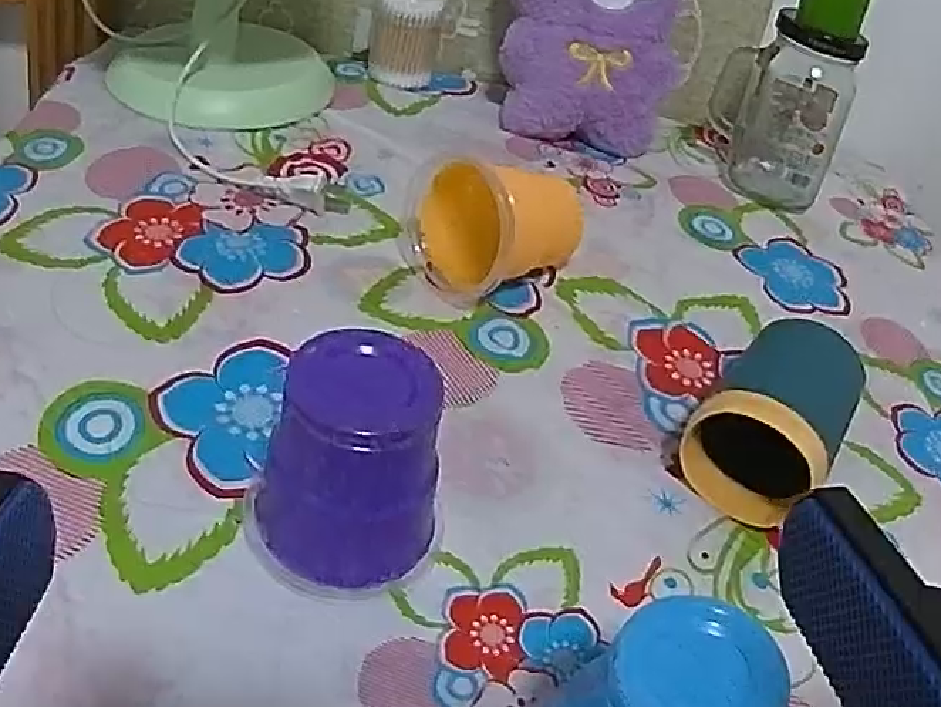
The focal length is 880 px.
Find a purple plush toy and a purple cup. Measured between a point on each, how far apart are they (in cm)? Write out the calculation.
Purple plush toy: at (594, 12), depth ~ 61.9 cm
Purple cup: at (351, 451), depth ~ 27.2 cm
Offset across the image ~ 27.7 cm
Depth offset = 61.9 - 27.2 = 34.7 cm
Total distance = sqrt(offset across the image**2 + depth offset**2) = sqrt(27.7**2 + 34.7**2) = 44.4 cm
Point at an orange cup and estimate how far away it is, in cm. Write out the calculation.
Location: (493, 216)
Opposite edges: (416, 215), (575, 253)
Span in pixels = sqrt((575 - 416)**2 + (253 - 215)**2) = 163 px
Physical span ~ 9.2 cm
Distance = focal length * physical span / span in pixels = 880 * 9.2 / 163 = 49.7 cm
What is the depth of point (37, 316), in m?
0.401
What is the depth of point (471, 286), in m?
0.474
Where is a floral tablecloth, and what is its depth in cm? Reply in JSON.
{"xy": [63, 316], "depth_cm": 40.7}
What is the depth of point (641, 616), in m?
0.217
